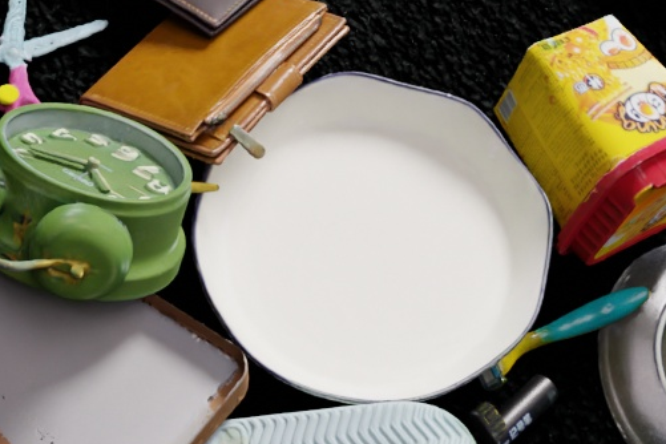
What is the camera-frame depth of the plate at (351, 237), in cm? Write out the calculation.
Opposite edges: (191, 232), (553, 232)
True size across the line of sight ~ 21.0 cm
Size in pixels = 553 - 191 = 362 px
Focal length ~ 1220 px
Depth = focal length * true size / size in pixels = 1220 * 21.0 / 362 = 70.8 cm
